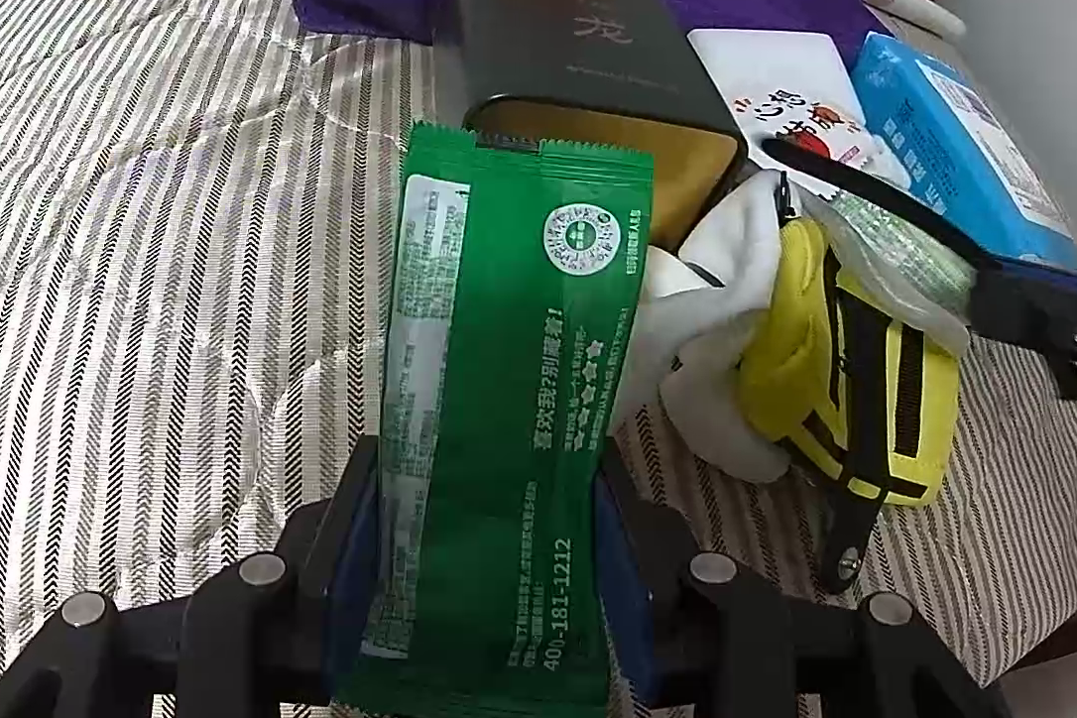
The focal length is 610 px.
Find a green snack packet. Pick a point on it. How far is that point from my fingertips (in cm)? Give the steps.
Where the fingertips would meet: at (483, 458), depth ≈ 13.1 cm
Green snack packet: at (506, 405), depth ≈ 10.8 cm
Forward = object depth - fingertip depth = 10.8 - 13.1 = -2.3 cm
Right of the fingertips ≈ 0.4 cm
Down from the fingertips ≈ -1.6 cm
Straight-line distance = sqrt(forward^2 + right^2 + down^2) = sqrt((-2.3)^2 + 0.4^2 + (-1.6)^2) = 2.8 cm
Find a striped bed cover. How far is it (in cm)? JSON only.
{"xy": [79, 226], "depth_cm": 16.7}
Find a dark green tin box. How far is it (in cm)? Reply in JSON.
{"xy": [575, 48], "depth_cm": 15.5}
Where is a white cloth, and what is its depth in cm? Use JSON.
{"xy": [704, 365], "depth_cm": 14.0}
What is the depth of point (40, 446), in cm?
12.7
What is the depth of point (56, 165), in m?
0.18
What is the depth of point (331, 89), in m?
0.23
